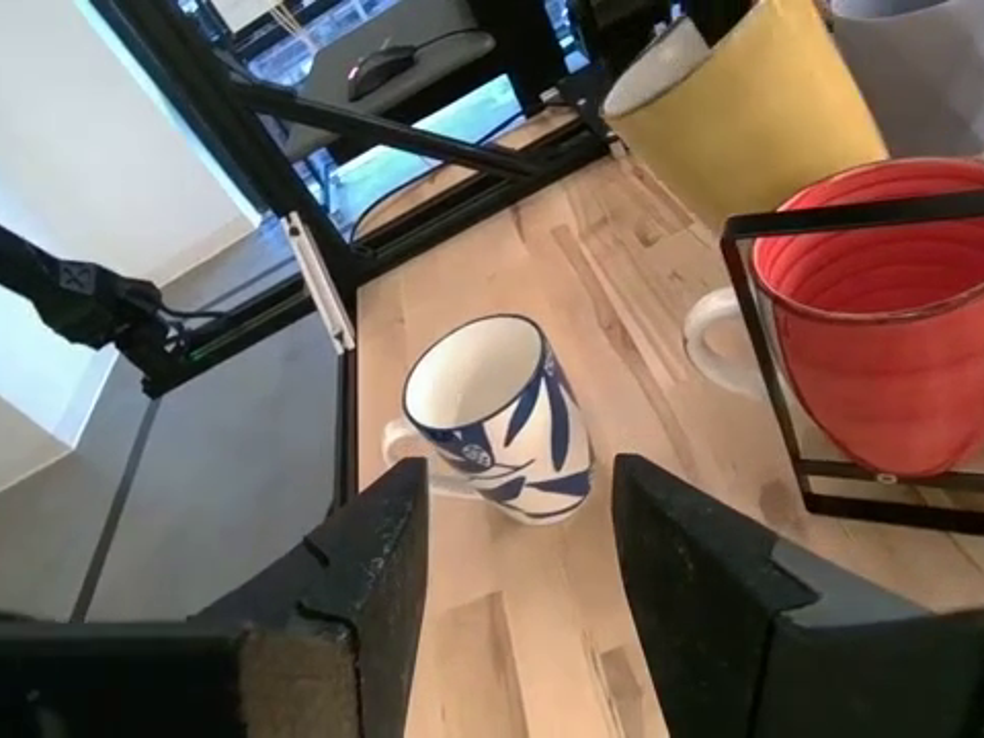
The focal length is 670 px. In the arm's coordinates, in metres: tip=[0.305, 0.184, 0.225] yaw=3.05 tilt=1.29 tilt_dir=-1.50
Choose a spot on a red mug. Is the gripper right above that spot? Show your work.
Red mug: pixel (903, 351)
Going straight down, the gripper lands: below the picture
Error right in the picture ≈ 0.091 m
Error up in the picture ≈ 0.094 m
Picture right, in the arm's axes = (cos(yaw), sin(yaw)) = (cos(3.05), sin(3.05)) = (-0.996, 0.091)
Picture up, in the arm's axes = (-sin(yaw), cos(yaw)) = (-0.091, -0.996)
Move = error right × picture right + error up × picture up = 0.091 × (-0.996, 0.091) + 0.094 × (-0.091, -0.996) = (-0.099, -0.085) m
Target = tip + move = (0.305, 0.184) + (-0.099, -0.085) = (0.206, 0.099) m
Distance to move = √((-0.099)² + (-0.085)²) = 0.130 m
Lined up (within 0.02 m)? 0.130 ≥ 0.02, so no
